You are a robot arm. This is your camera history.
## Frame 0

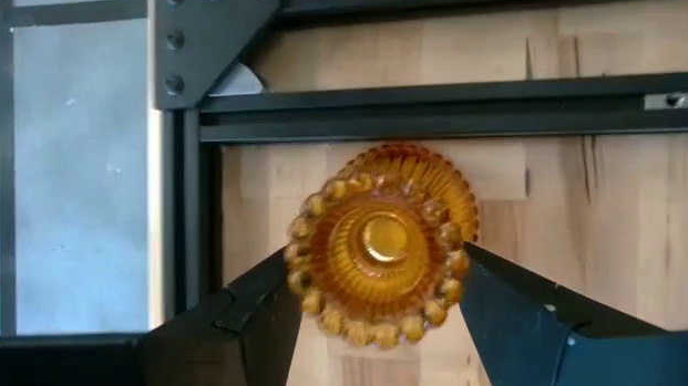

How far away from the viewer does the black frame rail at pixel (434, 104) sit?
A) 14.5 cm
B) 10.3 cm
A
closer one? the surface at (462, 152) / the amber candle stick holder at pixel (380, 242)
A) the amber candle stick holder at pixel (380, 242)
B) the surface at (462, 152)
A
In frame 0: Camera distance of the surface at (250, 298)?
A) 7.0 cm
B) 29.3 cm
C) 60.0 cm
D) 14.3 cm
A
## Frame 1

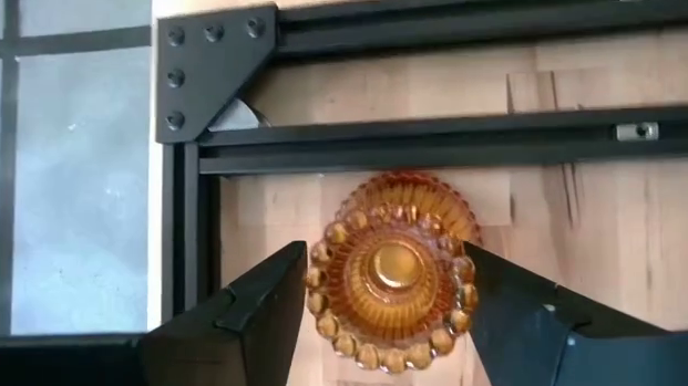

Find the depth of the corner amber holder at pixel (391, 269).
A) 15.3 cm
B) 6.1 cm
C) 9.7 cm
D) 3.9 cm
C
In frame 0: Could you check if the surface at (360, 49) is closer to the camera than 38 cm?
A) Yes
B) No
A
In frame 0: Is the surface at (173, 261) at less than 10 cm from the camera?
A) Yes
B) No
B
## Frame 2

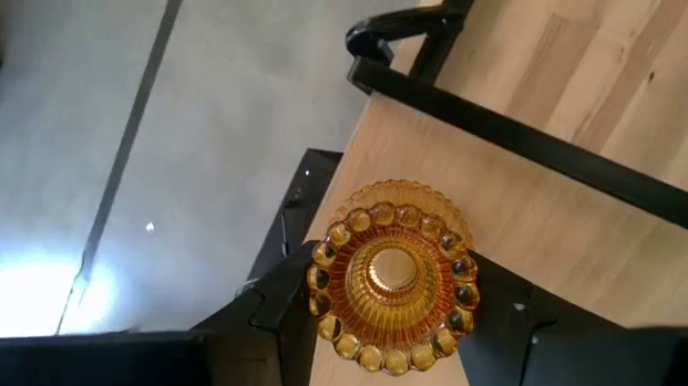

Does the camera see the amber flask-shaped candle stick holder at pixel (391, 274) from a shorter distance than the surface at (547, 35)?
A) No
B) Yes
B
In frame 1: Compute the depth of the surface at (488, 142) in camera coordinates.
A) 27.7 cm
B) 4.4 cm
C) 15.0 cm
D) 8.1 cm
C
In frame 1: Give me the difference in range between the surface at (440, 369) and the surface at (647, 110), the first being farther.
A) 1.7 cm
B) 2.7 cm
B
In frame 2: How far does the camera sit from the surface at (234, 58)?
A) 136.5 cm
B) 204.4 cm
A
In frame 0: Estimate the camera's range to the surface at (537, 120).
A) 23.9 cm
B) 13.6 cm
B
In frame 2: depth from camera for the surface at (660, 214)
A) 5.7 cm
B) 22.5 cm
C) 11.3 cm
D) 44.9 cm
C
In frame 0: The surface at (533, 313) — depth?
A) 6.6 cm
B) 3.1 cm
A
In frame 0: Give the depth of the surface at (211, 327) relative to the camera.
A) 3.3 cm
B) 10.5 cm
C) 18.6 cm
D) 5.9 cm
D
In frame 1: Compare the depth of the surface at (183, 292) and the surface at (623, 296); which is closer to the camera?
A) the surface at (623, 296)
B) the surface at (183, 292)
A
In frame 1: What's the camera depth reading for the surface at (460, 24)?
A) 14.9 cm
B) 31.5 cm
A
